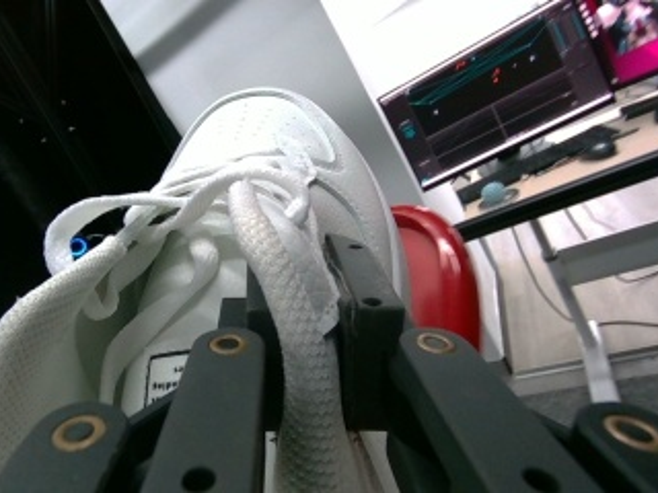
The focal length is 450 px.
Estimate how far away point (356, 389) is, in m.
0.080
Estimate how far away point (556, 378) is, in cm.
156.7
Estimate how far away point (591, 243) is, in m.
1.470
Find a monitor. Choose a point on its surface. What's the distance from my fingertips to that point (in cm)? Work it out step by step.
Where the fingertips would meet: pixel (301, 280), depth ≈ 11.2 cm
Monitor: pixel (523, 83), depth ≈ 139.4 cm
Forward = object depth - fingertip depth = 139.4 - 11.2 = 128.2 cm
Right of the fingertips ≈ 80.3 cm
Down from the fingertips ≈ -52.7 cm
Distance = sqrt(forward^2 + right^2 + down^2) = sqrt(128.2^2 + 80.3^2 + (-52.7)^2) = 160.2 cm
